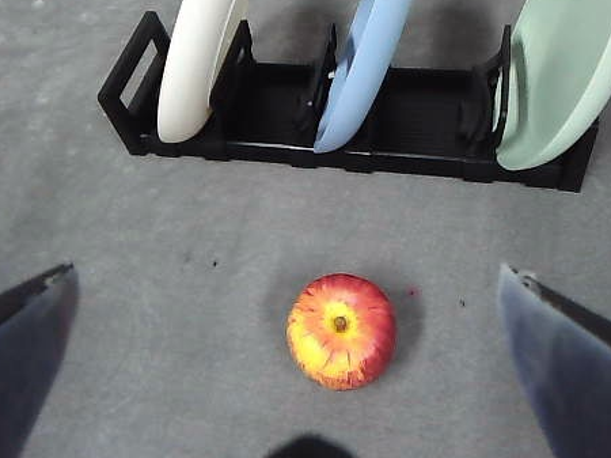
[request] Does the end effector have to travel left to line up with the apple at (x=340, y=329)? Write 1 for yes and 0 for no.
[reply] 0
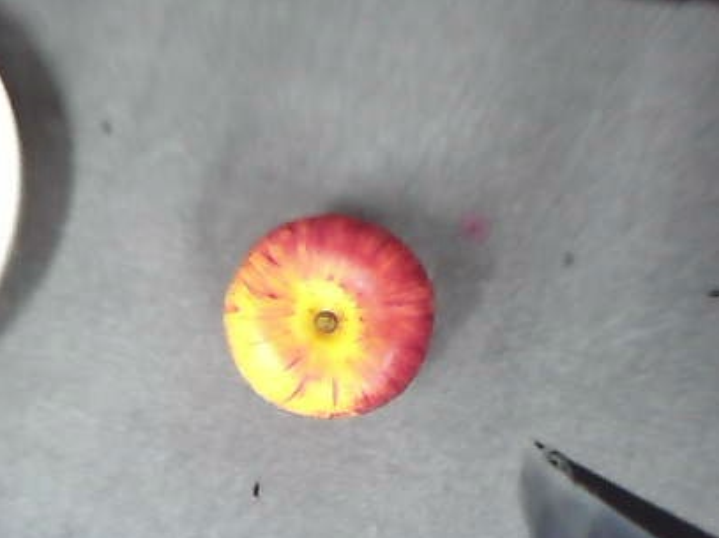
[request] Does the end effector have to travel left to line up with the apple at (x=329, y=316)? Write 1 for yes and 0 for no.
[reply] 0
